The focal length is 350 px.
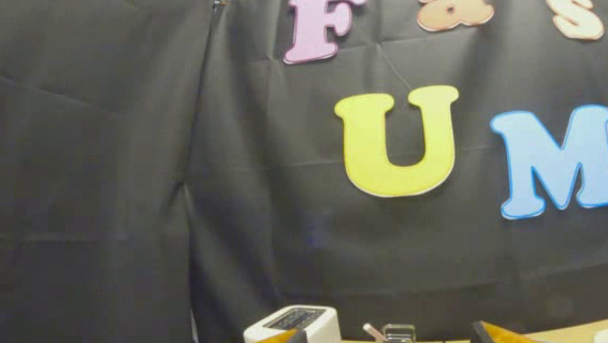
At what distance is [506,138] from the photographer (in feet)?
2.678

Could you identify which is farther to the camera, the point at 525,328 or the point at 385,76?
the point at 385,76

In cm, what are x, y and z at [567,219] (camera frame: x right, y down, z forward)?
(69.7, 16.0, 71.7)

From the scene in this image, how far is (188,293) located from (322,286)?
448mm

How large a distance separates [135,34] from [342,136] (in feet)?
2.753

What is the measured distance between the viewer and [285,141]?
3.502ft

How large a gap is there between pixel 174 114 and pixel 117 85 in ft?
0.823

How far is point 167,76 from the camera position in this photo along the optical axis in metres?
1.137

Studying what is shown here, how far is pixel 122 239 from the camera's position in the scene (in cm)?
88.9

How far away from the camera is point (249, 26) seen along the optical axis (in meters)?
1.255

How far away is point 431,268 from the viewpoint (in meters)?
0.848

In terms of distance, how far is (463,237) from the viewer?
828 mm

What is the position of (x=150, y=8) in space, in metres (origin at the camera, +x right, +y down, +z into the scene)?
(-0.626, -0.670, 1.079)

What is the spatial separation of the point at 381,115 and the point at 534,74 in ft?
1.623

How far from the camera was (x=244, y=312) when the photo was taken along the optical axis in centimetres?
102.0

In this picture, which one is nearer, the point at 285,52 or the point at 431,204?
the point at 431,204

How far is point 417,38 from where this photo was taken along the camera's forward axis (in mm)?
989

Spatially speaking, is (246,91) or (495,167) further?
(246,91)

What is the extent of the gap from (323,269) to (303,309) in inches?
8.39

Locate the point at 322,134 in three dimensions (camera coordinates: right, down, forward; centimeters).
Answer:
(5.5, -12.4, 102.7)

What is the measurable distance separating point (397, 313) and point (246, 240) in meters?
0.515
